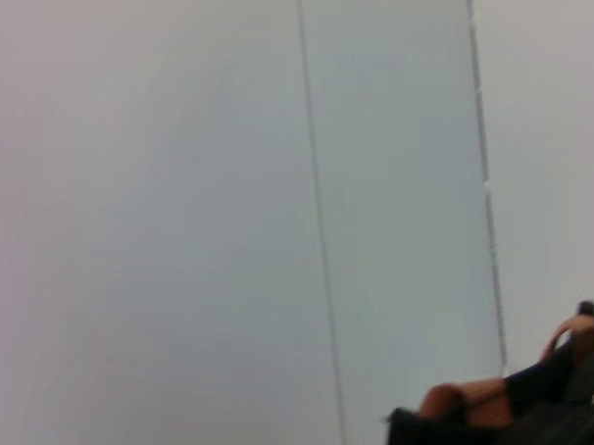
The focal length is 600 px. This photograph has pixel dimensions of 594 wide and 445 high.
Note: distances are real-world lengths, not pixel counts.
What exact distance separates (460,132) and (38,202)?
1.962 ft

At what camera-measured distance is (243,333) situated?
1.660 feet

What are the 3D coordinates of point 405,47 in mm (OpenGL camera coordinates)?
(131, 211, -730)

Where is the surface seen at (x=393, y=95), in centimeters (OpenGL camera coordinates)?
(11.3, 14.9, -70.5)

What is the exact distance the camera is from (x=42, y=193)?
38.7cm

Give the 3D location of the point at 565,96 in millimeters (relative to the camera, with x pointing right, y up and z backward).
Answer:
(355, 167, -808)

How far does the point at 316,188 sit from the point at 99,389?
0.281 metres

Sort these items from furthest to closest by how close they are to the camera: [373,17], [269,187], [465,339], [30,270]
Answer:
[465,339] → [373,17] → [269,187] → [30,270]

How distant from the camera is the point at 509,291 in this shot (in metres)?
0.872

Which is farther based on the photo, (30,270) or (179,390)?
(179,390)

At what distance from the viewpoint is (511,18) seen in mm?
838

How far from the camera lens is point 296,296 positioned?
0.558m

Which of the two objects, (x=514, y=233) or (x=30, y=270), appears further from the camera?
(x=514, y=233)

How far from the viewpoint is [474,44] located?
2.856 ft

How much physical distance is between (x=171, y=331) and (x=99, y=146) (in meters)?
0.147

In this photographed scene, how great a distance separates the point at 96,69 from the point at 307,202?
235 millimetres

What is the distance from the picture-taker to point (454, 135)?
2.659ft

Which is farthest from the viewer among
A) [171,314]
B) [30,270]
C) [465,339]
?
[465,339]

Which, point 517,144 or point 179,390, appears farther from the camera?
point 517,144

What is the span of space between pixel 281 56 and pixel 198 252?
211mm

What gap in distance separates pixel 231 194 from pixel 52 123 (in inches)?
6.25

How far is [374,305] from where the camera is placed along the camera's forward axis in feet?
2.138

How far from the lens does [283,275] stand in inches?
21.53
